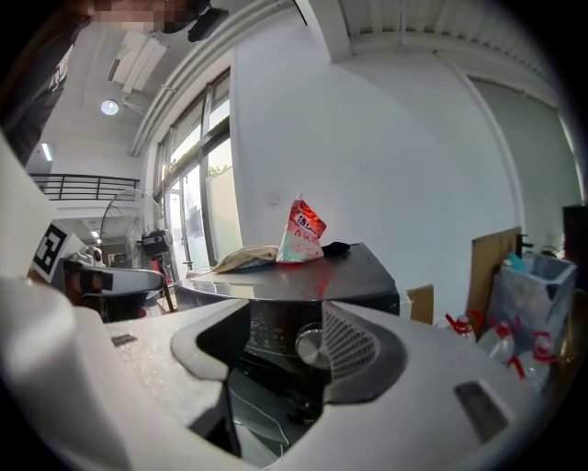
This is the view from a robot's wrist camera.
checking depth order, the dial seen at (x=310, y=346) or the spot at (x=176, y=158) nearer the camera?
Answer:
dial seen at (x=310, y=346)
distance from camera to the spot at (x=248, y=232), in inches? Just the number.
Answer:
45.3
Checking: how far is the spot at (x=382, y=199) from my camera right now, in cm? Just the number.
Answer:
75.2
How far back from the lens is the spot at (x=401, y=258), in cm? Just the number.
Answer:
72.9
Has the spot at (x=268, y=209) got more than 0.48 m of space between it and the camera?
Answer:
Yes
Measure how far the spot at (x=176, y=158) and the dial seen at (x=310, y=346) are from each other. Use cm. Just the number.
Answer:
350.5
